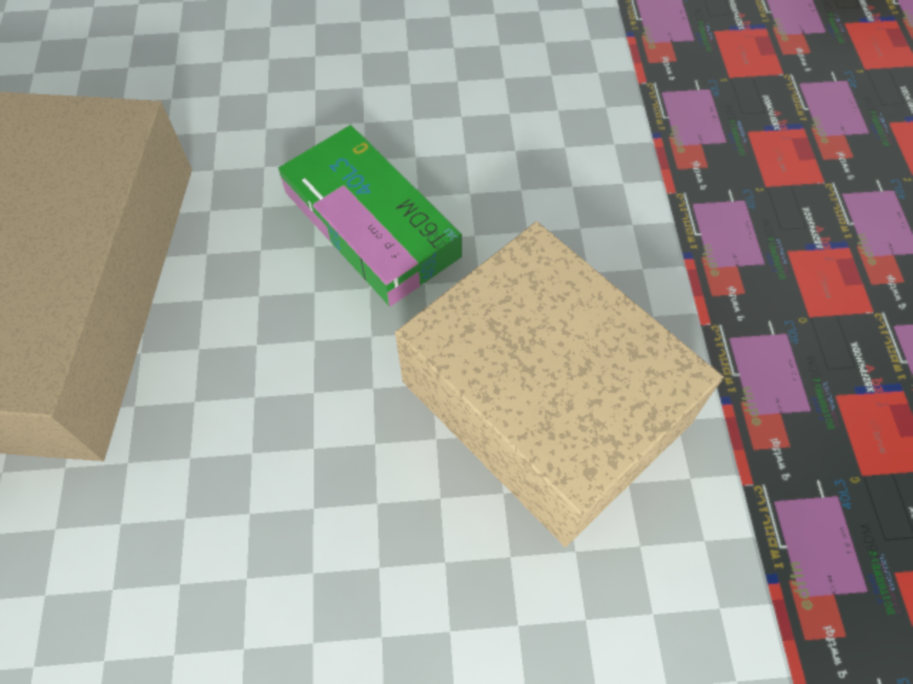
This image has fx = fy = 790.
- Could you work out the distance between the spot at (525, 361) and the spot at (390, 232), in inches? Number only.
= 4
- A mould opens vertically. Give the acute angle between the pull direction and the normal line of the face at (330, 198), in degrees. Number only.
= 0
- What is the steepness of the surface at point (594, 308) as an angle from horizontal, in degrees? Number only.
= 0
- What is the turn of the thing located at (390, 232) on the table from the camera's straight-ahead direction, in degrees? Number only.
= 39
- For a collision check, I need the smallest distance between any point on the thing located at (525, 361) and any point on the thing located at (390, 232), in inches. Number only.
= 1
